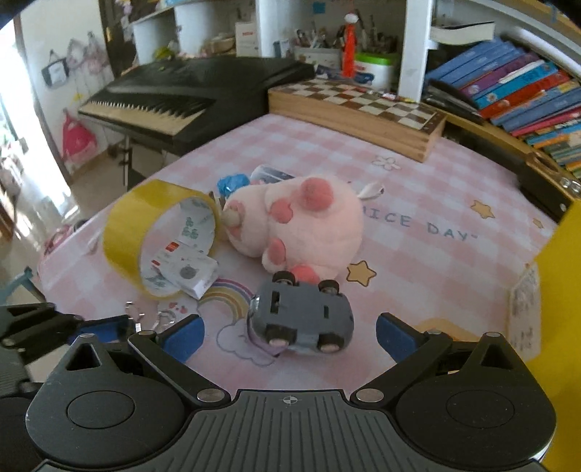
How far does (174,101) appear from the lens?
50.4 cm

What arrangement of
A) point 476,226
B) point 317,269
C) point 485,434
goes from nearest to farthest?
point 485,434
point 317,269
point 476,226

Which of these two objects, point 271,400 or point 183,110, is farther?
point 183,110

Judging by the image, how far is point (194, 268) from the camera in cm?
19.7

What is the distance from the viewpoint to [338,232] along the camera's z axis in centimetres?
17.5

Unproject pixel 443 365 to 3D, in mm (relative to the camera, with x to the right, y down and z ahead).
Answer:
(50, 38, 73)

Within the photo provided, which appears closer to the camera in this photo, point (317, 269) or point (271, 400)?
point (271, 400)

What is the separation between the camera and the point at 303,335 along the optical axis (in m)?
0.126

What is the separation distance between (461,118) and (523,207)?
0.700ft

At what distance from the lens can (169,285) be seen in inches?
7.78

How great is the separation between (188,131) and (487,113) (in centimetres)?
55.8

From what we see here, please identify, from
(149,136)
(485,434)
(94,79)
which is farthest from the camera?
(94,79)

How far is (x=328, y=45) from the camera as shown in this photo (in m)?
0.559

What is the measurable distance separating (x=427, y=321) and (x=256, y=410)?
7.08 inches

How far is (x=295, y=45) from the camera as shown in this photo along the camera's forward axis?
60.6cm

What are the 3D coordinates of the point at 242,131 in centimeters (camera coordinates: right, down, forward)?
(-8.1, -19.2, 40.1)

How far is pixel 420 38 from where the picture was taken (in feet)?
1.027

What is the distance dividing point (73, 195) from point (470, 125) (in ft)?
8.029

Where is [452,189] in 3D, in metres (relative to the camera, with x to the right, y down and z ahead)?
(0.207, -0.079, 0.300)

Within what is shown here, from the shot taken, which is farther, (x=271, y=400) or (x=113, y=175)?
(x=113, y=175)

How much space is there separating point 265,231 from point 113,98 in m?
0.898

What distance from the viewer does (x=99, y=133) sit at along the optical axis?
1.746 m

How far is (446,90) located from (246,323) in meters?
0.530
